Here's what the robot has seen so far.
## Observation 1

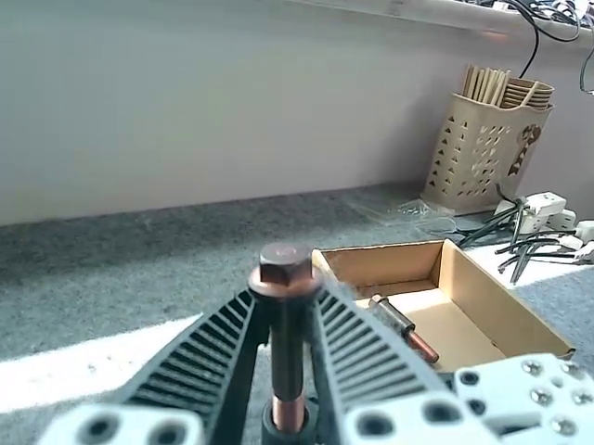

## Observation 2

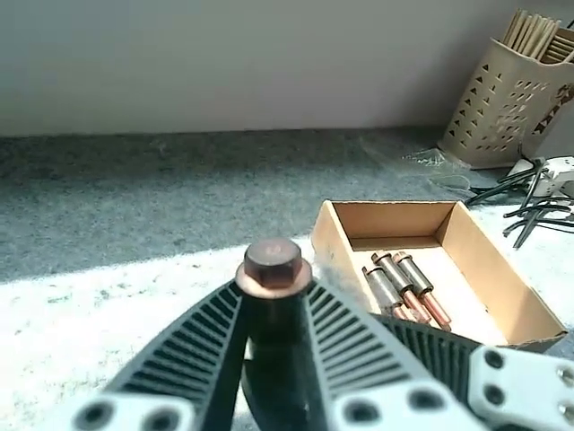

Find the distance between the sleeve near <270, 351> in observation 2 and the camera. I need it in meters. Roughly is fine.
0.12 m
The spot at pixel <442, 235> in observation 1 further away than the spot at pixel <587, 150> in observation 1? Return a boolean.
false
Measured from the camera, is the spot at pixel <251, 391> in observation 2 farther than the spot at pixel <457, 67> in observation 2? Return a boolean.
false
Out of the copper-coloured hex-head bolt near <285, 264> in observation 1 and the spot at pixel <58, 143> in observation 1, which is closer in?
the copper-coloured hex-head bolt near <285, 264> in observation 1
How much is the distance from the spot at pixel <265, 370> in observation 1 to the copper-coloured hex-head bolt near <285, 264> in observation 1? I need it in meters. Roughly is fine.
0.23 m
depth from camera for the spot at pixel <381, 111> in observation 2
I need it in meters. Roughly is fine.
0.59 m
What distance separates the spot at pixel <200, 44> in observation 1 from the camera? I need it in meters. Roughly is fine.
0.44 m
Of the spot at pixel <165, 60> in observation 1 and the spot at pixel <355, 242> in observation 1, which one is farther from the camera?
the spot at pixel <355, 242> in observation 1
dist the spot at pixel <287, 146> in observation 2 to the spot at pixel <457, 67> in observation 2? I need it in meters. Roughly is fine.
0.29 m
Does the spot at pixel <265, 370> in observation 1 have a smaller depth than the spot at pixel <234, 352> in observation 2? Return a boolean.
false
